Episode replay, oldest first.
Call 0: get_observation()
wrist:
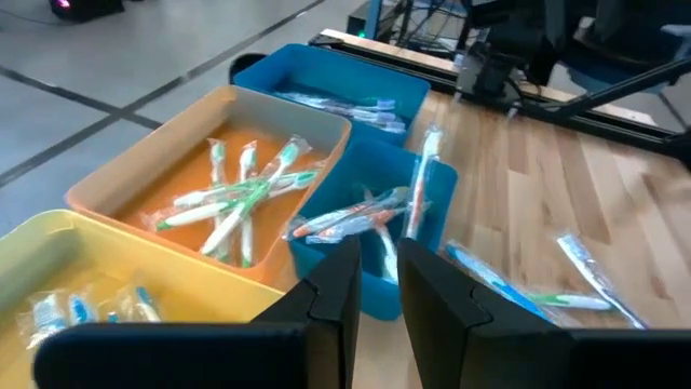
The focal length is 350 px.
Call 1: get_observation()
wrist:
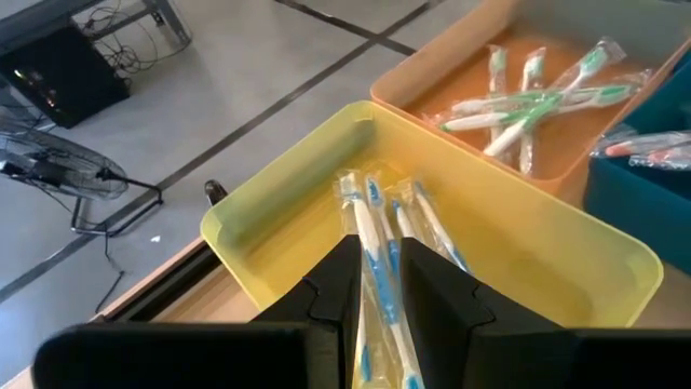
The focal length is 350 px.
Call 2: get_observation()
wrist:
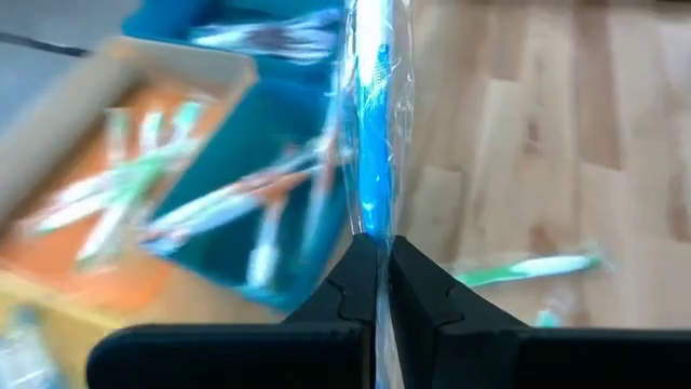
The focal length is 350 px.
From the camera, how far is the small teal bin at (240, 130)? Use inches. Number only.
12.3
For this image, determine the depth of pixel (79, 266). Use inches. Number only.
11.3
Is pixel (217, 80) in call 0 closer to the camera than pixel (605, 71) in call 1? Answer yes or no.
no
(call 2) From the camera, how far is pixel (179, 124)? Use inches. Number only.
13.7
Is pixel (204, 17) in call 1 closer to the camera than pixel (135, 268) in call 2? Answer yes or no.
no
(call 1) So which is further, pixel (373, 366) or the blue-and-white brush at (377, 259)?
blue-and-white brush at (377, 259)
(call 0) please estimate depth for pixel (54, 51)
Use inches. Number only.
93.4
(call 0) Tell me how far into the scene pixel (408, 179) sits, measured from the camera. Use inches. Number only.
16.6
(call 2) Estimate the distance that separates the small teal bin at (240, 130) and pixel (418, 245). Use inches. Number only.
7.4
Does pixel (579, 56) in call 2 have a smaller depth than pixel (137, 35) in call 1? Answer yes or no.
yes
